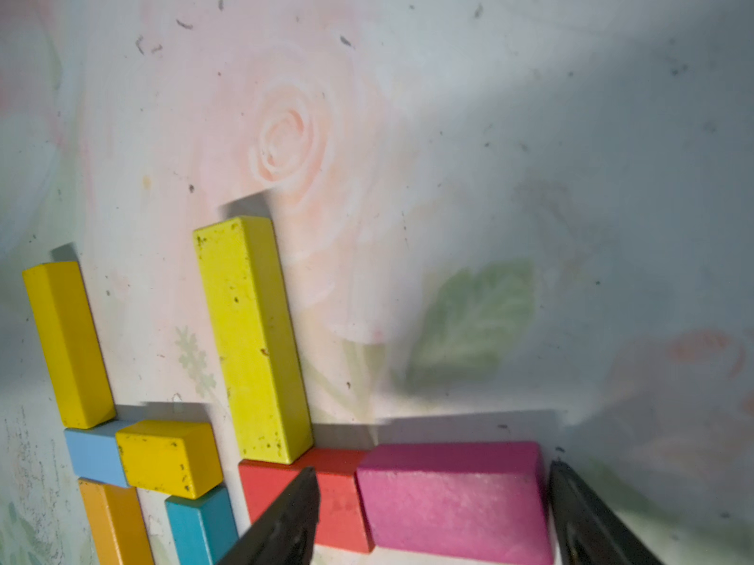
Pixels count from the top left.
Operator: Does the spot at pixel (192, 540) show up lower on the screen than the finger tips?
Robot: yes
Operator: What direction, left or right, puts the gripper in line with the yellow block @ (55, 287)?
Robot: left
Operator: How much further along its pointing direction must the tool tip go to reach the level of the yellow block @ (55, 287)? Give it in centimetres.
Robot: 9.7
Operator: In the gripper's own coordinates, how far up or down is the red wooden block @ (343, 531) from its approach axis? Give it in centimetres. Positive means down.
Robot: 3.7
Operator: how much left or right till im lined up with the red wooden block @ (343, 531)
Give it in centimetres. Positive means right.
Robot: -2.9
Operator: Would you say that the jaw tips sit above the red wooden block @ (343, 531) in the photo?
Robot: yes
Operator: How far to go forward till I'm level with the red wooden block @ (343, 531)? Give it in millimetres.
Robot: 5
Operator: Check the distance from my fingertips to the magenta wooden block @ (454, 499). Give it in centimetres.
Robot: 1.2
